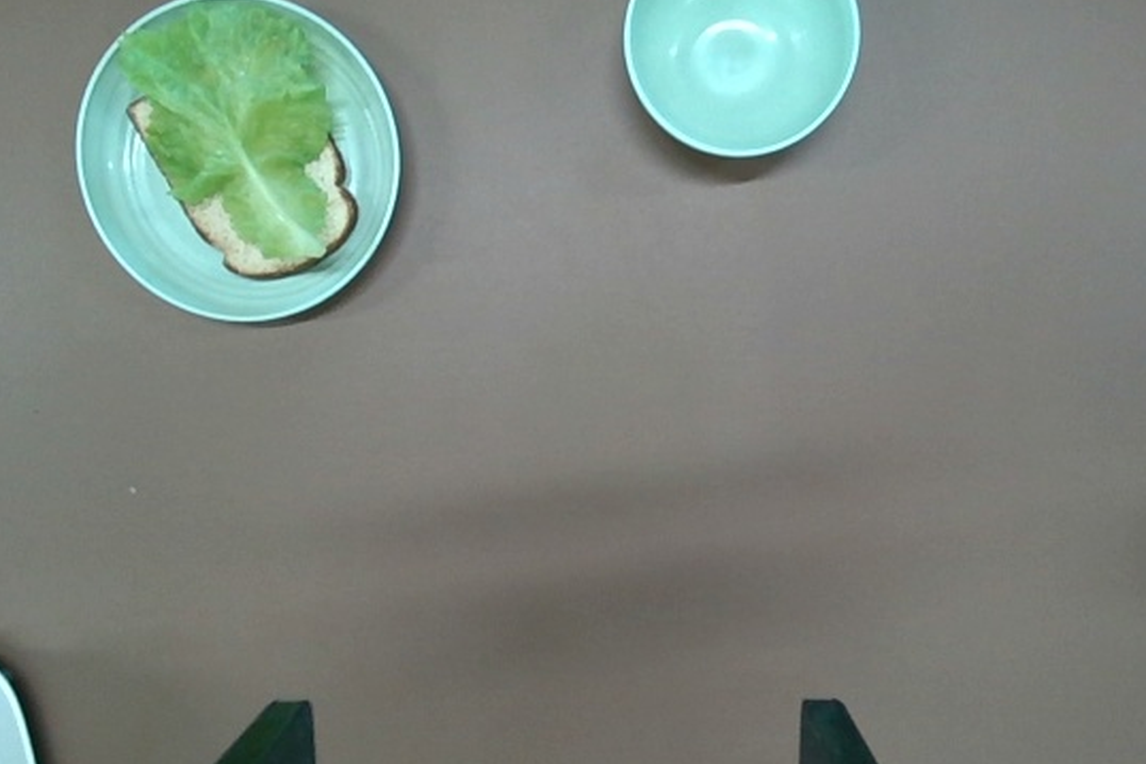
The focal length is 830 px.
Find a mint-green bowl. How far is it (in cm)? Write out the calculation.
Pixel: (744, 20)
Edges: (625, 35), (859, 35)
Apparent size = 859 − 625 = 234 px
True size ≈ 13.4 cm
Distance from the camera = focal length × true size / apparent size = 830 × 13.4 / 234 = 47.5 cm
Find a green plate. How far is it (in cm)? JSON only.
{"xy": [139, 218], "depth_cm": 52.2}
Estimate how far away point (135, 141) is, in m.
0.517
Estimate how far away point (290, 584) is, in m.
0.562
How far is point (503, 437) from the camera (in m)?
0.551
